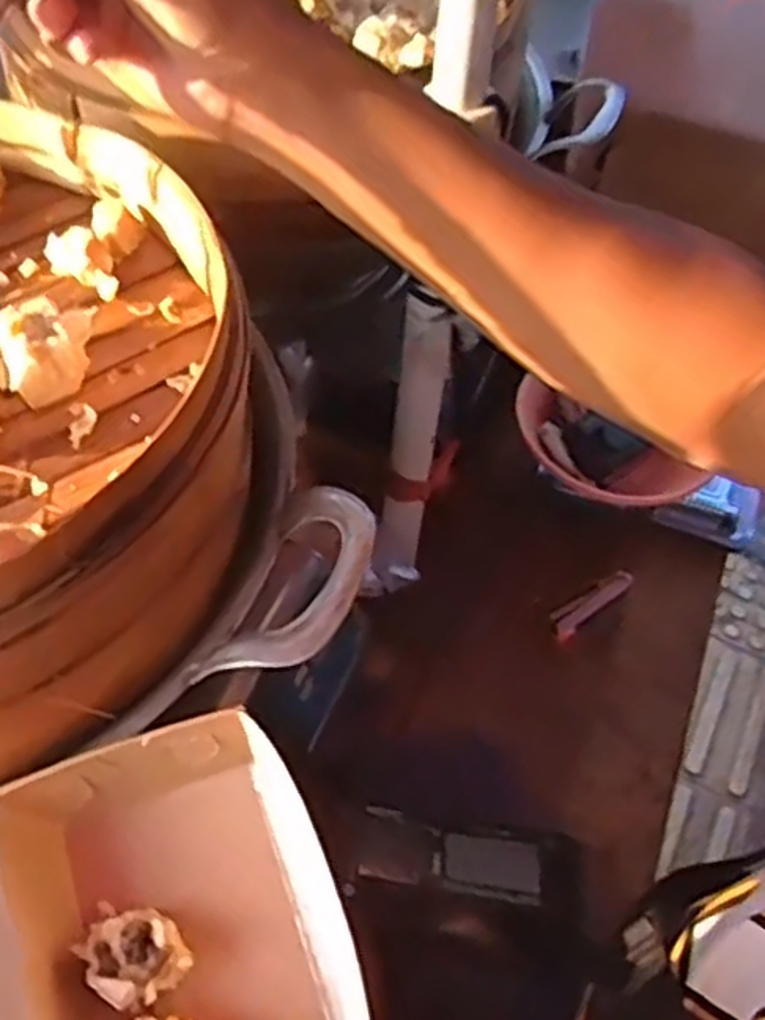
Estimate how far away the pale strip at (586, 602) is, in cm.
76.4
